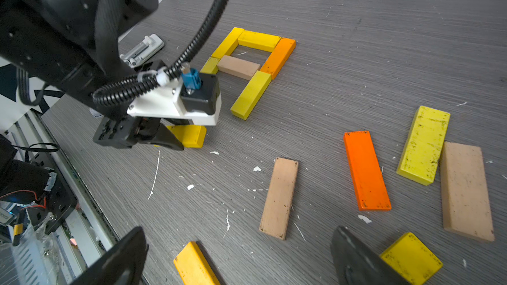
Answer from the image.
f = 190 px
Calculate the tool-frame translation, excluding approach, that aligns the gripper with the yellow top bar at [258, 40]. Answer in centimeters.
3 cm to the right, then 6 cm up

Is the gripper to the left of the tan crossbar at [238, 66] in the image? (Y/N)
N

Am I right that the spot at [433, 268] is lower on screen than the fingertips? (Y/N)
Y

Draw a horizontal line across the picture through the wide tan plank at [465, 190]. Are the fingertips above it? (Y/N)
N

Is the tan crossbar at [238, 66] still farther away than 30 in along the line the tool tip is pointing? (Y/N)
N

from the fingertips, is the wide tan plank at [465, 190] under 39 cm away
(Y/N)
Y

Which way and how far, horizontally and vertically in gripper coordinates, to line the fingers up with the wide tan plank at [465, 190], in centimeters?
22 cm to the right, then 5 cm down

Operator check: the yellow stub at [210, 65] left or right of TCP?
Left

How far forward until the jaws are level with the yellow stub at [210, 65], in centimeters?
~34 cm

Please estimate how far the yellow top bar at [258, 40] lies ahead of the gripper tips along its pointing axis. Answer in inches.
~14 in

